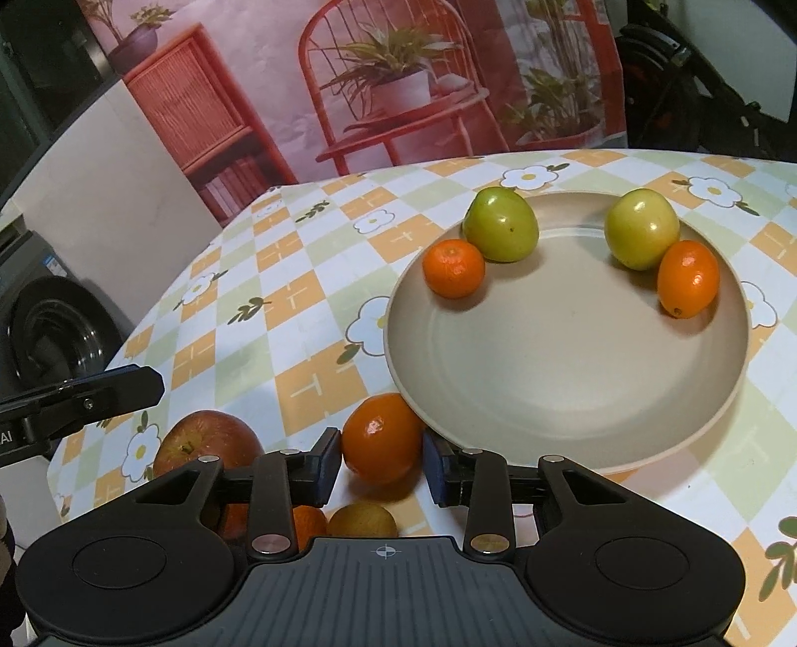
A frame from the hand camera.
If this image were projected onto a thin screen and watched from in front of the screen, would the larger orange at 380,439 appear to the left or right of the red apple at 219,434? Right.
Turn this picture upside down. Is the red apple at 219,434 then on the right or left of the larger orange at 380,439? Right.
Would the part of the beige plate at 566,358 be in the half of this photo touching the neighbouring image if the neighbour went on the right? Yes.
To set a cup down as far from the beige plate at 566,358 as possible, which side of the image should it go on, right or left? Left.
